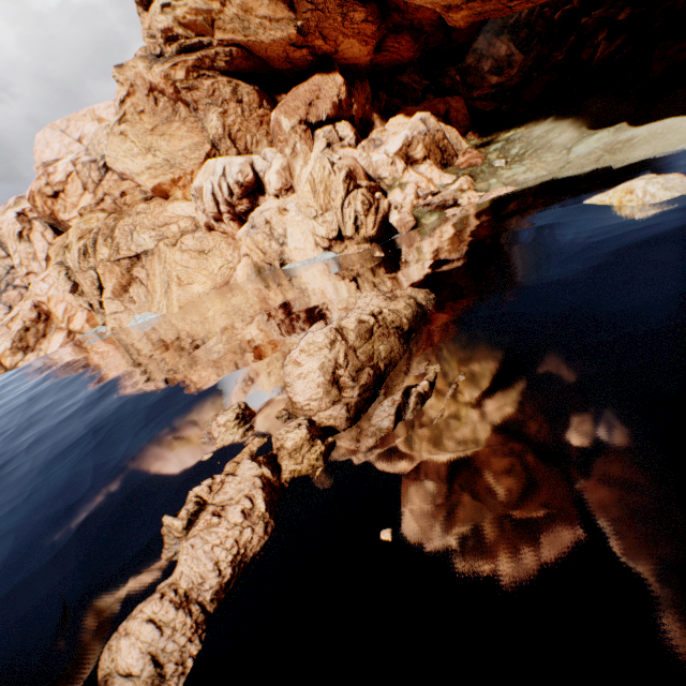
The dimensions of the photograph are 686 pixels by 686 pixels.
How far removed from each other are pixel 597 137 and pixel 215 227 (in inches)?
1668

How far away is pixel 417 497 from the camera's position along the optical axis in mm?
8078

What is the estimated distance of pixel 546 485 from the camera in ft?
23.6

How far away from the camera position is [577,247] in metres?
15.6

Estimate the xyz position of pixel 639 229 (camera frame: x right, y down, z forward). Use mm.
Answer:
(12738, -4860, 14742)

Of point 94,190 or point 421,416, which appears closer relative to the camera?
point 421,416

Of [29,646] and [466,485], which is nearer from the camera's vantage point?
[466,485]

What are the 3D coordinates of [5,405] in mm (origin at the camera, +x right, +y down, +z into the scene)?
(-33753, 6278, 34344)

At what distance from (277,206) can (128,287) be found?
2645cm

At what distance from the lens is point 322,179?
29.4 metres

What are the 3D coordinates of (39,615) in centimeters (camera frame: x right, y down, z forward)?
(-846, 760, 955)

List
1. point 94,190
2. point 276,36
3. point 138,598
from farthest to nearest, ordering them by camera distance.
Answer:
point 94,190 > point 276,36 > point 138,598

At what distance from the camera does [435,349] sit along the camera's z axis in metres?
13.1

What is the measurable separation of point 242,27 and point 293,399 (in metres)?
42.7

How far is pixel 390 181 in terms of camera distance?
34312 millimetres

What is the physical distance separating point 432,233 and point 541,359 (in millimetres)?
18875

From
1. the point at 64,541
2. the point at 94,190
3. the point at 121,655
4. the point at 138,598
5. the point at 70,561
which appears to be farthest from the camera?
the point at 94,190

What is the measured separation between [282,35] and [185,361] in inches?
1360

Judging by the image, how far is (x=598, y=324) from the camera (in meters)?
10.8

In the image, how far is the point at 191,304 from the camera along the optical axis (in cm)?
4181

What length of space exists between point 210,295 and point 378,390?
3580cm

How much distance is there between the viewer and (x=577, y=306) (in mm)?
11977
